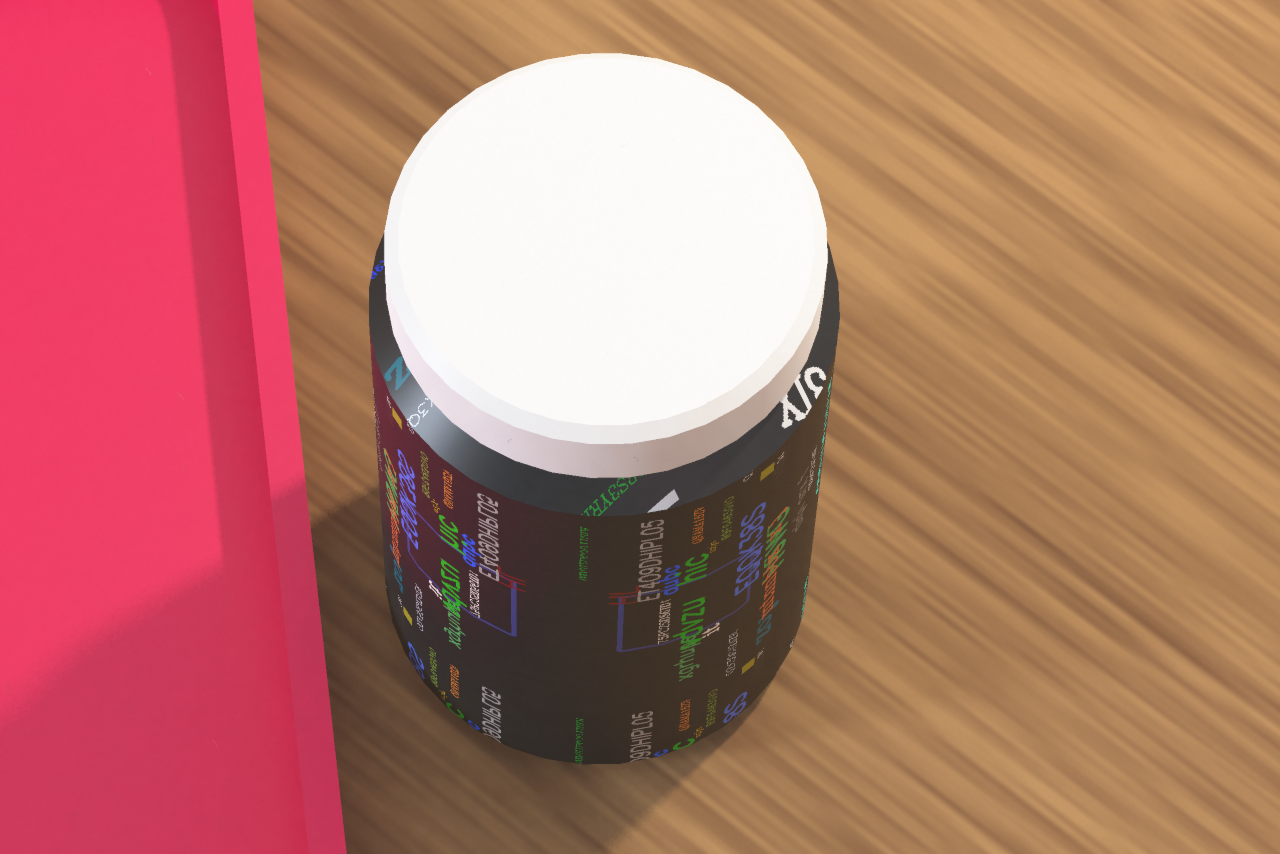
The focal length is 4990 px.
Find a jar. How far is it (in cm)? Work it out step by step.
Position in the image: (601, 404)
Edges: (374, 408), (828, 408)
Span in the image = 828 − 374 = 454 px
Physical span ≈ 6.7 cm
Depth = focal length × physical span / span in the image = 4990 × 6.7 / 454 = 73.6 cm
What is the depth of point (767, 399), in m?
0.712
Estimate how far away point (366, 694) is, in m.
0.813
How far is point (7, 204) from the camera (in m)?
0.849
